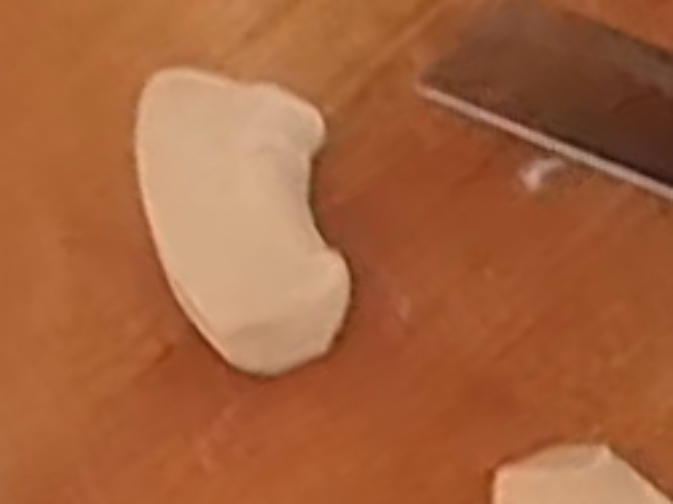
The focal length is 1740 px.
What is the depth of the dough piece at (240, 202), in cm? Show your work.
Edges: (217, 73), (269, 376)
Actual size ~ 8.8 cm
Size in pixels = sqrt((269 - 217)**2 + (376 - 73)**2) = 307 px
Depth = focal length * actual size / size in pixels = 1740 * 8.8 / 307 = 49.9 cm
